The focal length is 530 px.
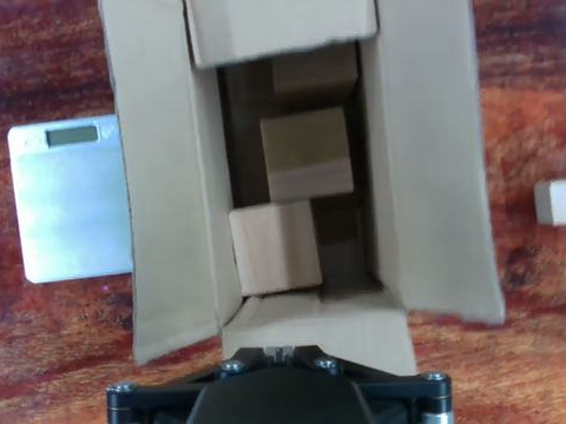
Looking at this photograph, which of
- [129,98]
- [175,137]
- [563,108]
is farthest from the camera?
[563,108]

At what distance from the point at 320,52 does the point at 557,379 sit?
32.4cm

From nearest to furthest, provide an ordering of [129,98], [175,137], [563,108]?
[129,98], [175,137], [563,108]

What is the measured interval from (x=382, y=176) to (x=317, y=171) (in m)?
0.064

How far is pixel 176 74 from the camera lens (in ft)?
0.950

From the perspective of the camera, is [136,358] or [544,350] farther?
[544,350]

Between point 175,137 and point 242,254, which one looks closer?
point 175,137

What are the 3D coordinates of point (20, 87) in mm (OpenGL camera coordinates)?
(-219, 104, -447)

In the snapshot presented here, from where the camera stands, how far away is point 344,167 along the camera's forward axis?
1.238 feet

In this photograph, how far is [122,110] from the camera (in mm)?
259

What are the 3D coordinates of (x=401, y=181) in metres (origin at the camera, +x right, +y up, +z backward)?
(0.066, 0.017, -0.295)

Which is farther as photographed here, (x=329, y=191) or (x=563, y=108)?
(x=563, y=108)

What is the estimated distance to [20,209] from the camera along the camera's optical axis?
43.6cm

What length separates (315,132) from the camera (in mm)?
378

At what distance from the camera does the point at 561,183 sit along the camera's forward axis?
15.86 inches

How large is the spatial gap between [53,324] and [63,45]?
23.4 cm

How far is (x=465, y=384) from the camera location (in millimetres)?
439

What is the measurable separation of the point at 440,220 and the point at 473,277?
3.3cm

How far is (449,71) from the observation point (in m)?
0.267

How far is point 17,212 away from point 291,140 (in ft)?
0.809

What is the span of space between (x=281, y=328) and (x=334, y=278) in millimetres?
125

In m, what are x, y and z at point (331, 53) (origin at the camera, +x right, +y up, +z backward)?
(0.034, 0.109, -0.368)

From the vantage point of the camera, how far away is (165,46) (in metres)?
0.286
